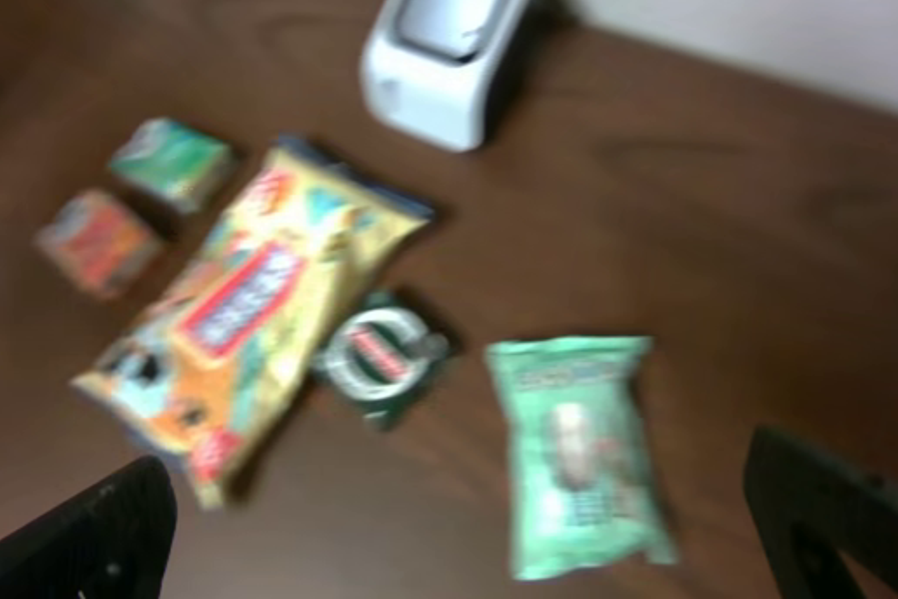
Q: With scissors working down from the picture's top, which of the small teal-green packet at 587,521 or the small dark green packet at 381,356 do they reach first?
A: the small dark green packet
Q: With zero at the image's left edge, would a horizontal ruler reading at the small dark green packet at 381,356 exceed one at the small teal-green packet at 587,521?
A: no
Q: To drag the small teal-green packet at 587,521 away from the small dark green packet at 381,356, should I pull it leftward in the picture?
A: no
